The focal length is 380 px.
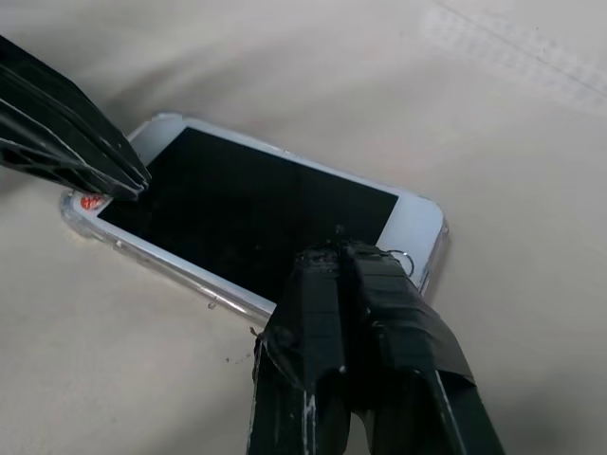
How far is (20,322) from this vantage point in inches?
4.17

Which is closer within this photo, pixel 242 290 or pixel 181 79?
pixel 242 290

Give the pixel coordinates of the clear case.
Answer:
(143, 250)

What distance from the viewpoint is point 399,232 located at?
0.362 feet

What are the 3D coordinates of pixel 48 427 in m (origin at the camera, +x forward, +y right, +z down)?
(0.090, -0.061, 0.049)

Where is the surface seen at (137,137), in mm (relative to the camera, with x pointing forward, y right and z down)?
(135, -59, -33)

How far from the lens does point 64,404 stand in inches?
3.69

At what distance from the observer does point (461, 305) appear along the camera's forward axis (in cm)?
10.5

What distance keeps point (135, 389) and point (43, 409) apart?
2.3cm

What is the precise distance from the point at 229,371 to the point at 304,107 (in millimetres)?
108

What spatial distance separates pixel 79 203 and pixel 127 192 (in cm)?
1.8

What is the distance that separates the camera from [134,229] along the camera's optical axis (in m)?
0.114

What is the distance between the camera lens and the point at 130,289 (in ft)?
0.359

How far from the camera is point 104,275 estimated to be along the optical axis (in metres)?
0.112

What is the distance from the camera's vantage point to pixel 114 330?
0.103 metres

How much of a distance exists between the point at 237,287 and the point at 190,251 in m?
0.019

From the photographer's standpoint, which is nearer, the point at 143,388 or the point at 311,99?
the point at 143,388

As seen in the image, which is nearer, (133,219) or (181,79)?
(133,219)
